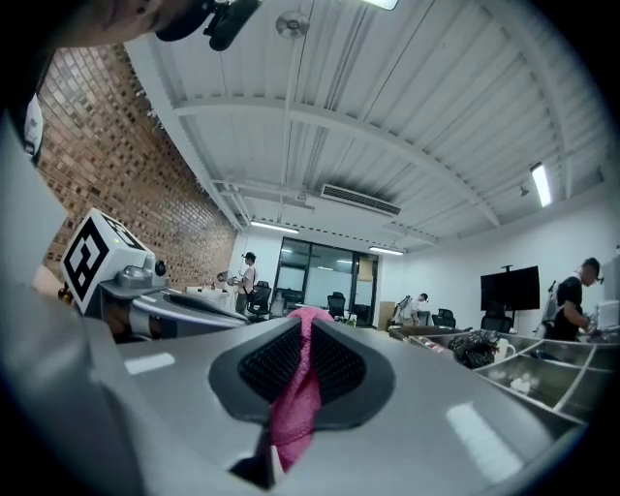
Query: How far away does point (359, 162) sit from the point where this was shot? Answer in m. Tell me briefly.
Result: Point (359, 162) sits about 2.09m away.
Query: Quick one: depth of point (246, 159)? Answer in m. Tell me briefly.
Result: I'd estimate 2.28m.
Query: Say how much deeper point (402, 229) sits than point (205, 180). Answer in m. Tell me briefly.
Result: 0.95m farther.
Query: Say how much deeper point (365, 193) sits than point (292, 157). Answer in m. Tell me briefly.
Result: That's about 0.48m.
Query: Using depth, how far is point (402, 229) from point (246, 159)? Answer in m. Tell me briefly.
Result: My estimate is 3.86m.
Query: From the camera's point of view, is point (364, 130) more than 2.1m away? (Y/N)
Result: N.
